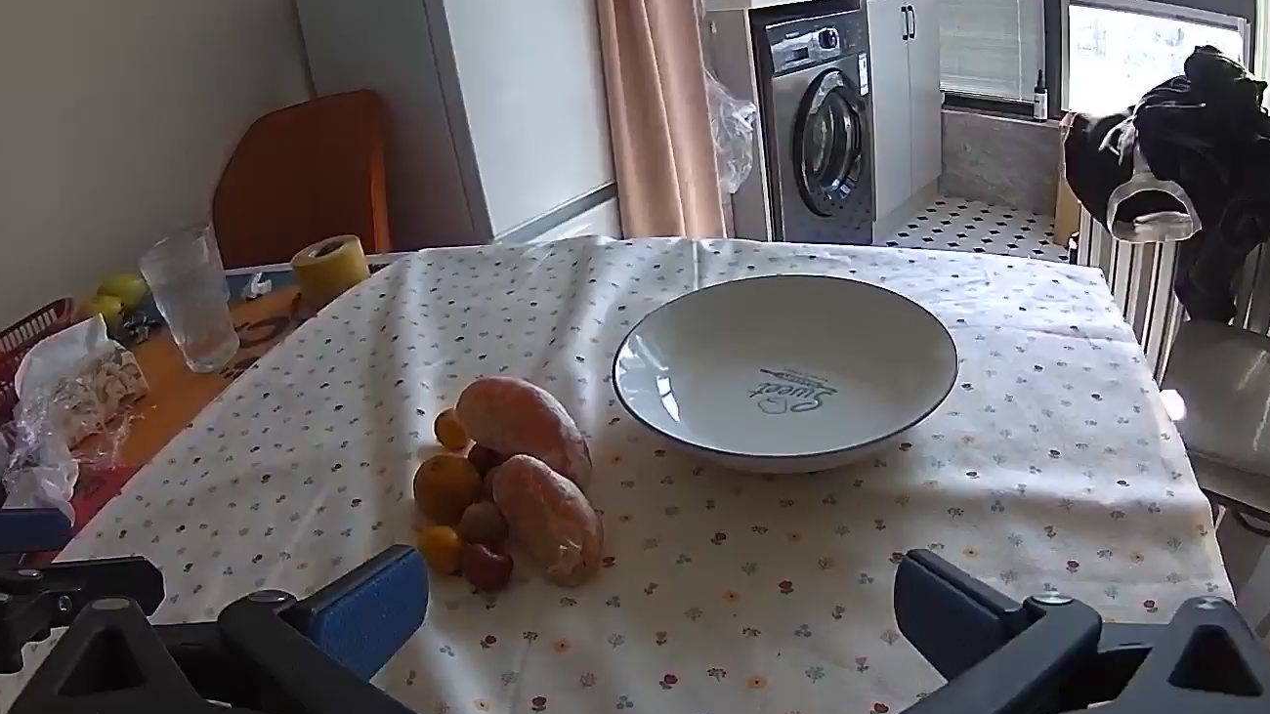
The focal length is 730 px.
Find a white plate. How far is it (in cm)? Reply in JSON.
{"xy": [774, 373], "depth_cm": 46.8}
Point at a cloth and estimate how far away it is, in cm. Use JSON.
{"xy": [736, 620], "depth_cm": 31.2}
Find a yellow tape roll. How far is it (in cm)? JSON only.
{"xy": [329, 268], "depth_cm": 68.8}
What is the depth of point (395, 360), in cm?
53.9
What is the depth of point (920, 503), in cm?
35.4
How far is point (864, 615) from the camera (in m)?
0.303
